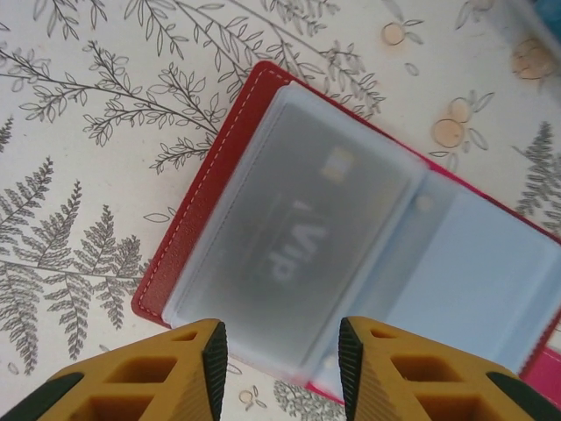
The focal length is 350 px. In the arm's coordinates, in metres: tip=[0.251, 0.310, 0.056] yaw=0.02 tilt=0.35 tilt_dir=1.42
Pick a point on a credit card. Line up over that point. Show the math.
Credit card: at (280, 237)
Spot straight below the gripper: (277, 288)
Error right in the image: about 0.001 m
Error up in the image: about 0.020 m
Image right, in the arm's axes = (cos(yaw), sin(yaw)) = (cos(0.02), sin(0.02)) = (1.000, 0.020)
Image up, in the arm's axes = (-sin(yaw), cos(yaw)) = (-0.020, 1.000)
Move = error right * image right + error up * image up = 0.001 * (1.000, 0.020) + 0.020 * (-0.020, 1.000) = (0.001, 0.020) m
Target = tip + move = (0.251, 0.310) + (0.001, 0.020) = (0.252, 0.330) m
Distance to move = sqrt(0.001^2 + 0.020^2) = 0.02002 m
Lined up before the move (within 0.02 m)? 0.02002 >= 0.02, so no
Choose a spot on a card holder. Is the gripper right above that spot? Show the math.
Card holder: at (457, 272)
Spot straight below the gripper: (277, 288)
Error right in the image: about 0.073 m
Error up in the image: about 0.003 m
Image right, in the arm's axes = (cos(yaw), sin(yaw)) = (cos(0.02), sin(0.02)) = (1.000, 0.020)
Image up, in the arm's axes = (-sin(yaw), cos(yaw)) = (-0.020, 1.000)
Move = error right * image right + error up * image up = 0.073 * (1.000, 0.020) + 0.003 * (-0.020, 1.000) = (0.073, 0.004) m
Target = tip + move = (0.251, 0.310) + (0.073, 0.004) = (0.324, 0.314) m
Distance to move = sqrt(0.073^2 + 0.004^2) = 0.073 m
Lined up (within 0.02 m)? 0.073 >= 0.02, so no
